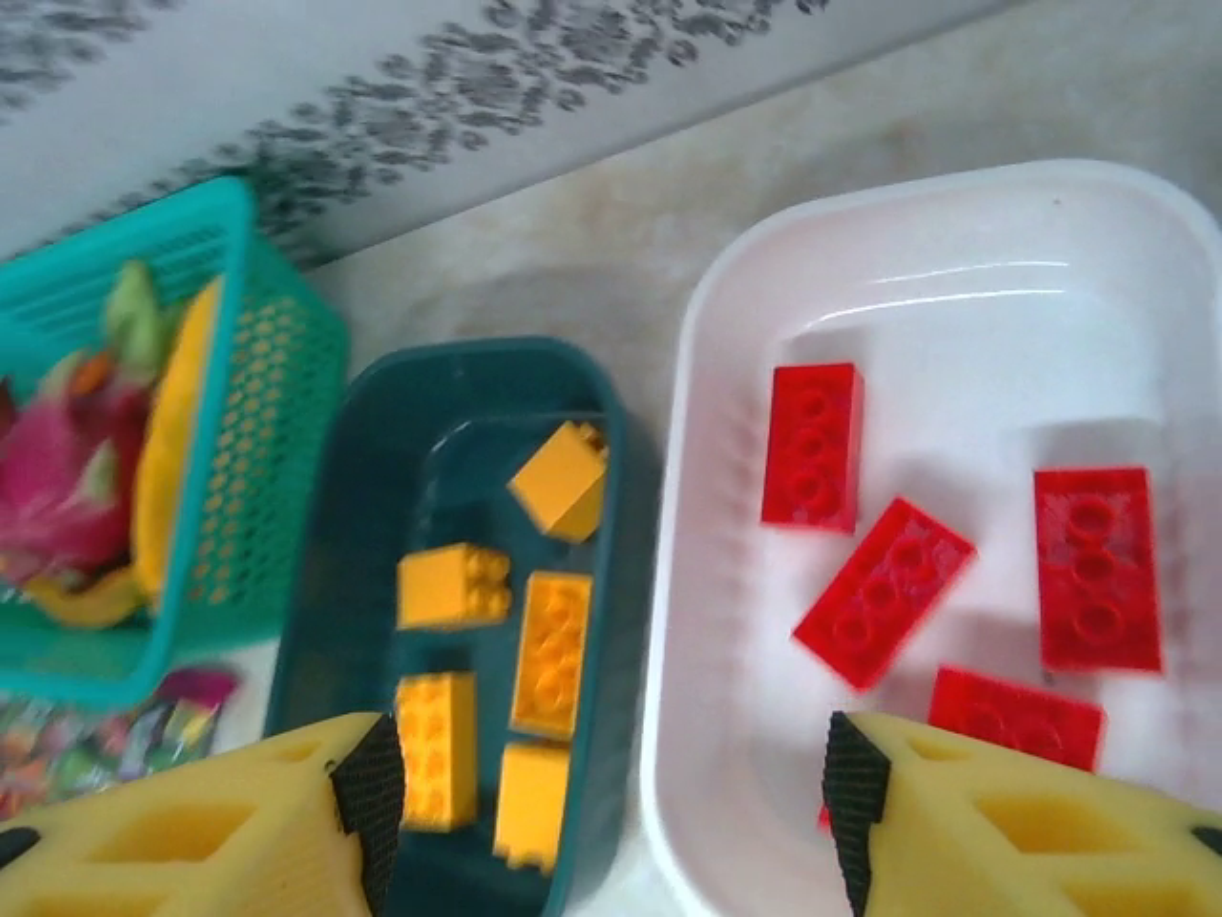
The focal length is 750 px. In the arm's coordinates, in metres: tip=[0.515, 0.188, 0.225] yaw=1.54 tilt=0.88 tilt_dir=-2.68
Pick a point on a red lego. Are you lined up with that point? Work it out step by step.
Red lego: at (909, 558)
Spot straight below the gripper: (900, 715)
Error right in the picture ≈ 0.012 m
Error up in the picture ≈ 0.052 m
Picture right, in the arm's axes = (cos(yaw), sin(yaw)) = (cos(1.54), sin(1.54)) = (0.031, 1.000)
Picture up, in the arm's axes = (-sin(yaw), cos(yaw)) = (-1.000, 0.031)
Move = error right · picture right + error up · picture up = 0.012 · (0.031, 1.000) + 0.052 · (-1.000, 0.031) = (-0.052, 0.014) m
Goal = tip + move = (0.515, 0.188) + (-0.052, 0.014) = (0.463, 0.202) m
Length of the move = √((-0.052)² + 0.014²) = 0.054 m
Lined up (within 0.02 m)? 0.054 ≥ 0.02, so no
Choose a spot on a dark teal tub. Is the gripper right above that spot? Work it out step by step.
Dark teal tub: at (440, 421)
Spot straight below the gripper: (900, 715)
Error right in the picture ≈ -0.209 m
Error up in the picture ≈ 0.144 m
Picture right, in the arm's axes = (cos(yaw), sin(yaw)) = (cos(1.54), sin(1.54)) = (0.031, 1.000)
Picture up, in the arm's axes = (-sin(yaw), cos(yaw)) = (-1.000, 0.031)
Move = error right · picture right + error up · picture up = -0.209 · (0.031, 1.000) + 0.144 · (-1.000, 0.031) = (-0.150, -0.205) m
Goal = tip + move = (0.515, 0.188) + (-0.150, -0.205) = (0.365, -0.017) m
Length of the move = √((-0.150)² + (-0.205)²) = 0.254 m
Lined up (within 0.02 m)? 0.254 ≥ 0.02, so no
